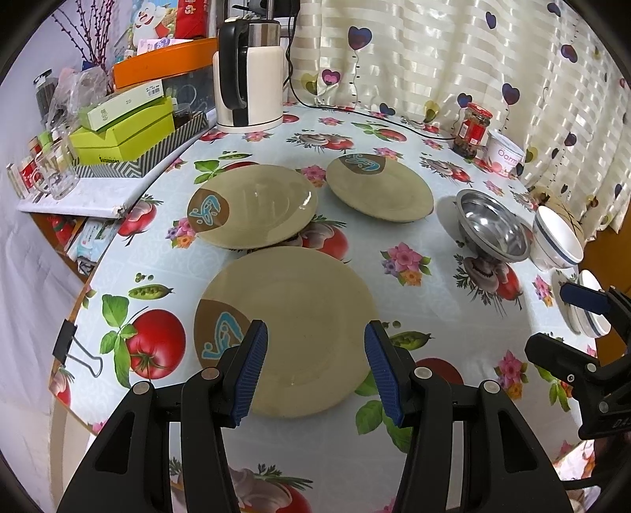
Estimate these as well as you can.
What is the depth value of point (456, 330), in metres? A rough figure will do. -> Point (456, 330) is at a depth of 0.20 metres.
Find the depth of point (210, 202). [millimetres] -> The camera is separated from point (210, 202) by 258 millimetres.
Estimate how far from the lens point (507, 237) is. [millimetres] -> From where the picture was taken, point (507, 237) is about 264 millimetres away.
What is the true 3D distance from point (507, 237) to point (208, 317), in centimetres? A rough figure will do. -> In the real scene, point (507, 237) and point (208, 317) are separated by 38 centimetres, point to point.
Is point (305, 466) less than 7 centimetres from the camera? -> no
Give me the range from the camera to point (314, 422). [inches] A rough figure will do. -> From the viewpoint of this photo, point (314, 422) is 6 inches away.
